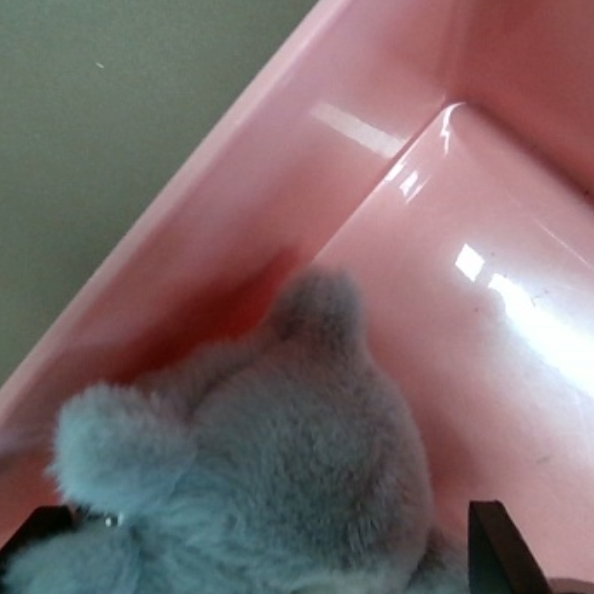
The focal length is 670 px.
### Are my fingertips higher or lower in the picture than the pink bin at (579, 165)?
lower

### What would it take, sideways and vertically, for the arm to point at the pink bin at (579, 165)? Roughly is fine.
right 85 millimeters; up 87 millimeters

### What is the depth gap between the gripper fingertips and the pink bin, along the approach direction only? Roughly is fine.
approximately 34 millimeters

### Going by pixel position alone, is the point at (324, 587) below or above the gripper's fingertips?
below

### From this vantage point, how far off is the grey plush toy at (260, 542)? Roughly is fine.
approximately 129 millimeters

